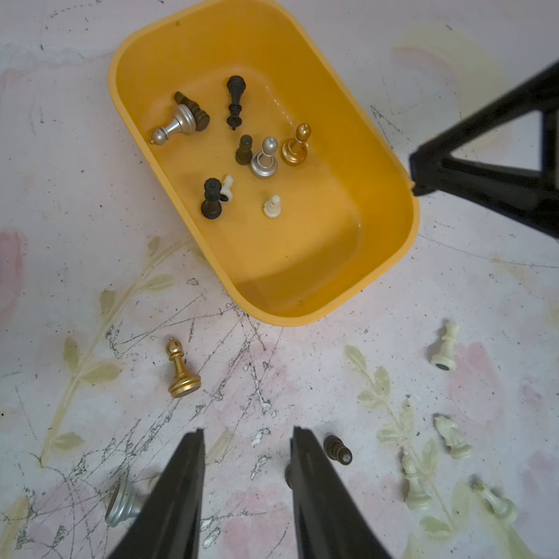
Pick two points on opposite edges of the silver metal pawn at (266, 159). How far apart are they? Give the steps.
Actual size ≈ 3.4 cm
Edge pixels: (256, 175), (278, 143)
Apparent size = √((278 − 256)² + (175 − 143)²) = 39 px
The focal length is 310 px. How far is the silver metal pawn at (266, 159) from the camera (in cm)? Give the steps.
Distance from the camera = focal length × actual size ÷ apparent size = 310 × 3.4 ÷ 39 = 27.0 cm
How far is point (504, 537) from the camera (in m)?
0.255
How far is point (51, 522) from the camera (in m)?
0.221
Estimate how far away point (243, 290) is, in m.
0.269
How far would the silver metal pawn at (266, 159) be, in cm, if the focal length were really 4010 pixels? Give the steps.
Distance from the camera = focal length × actual size ÷ apparent size = 4010 × 3.4 ÷ 39 = 349.6 cm
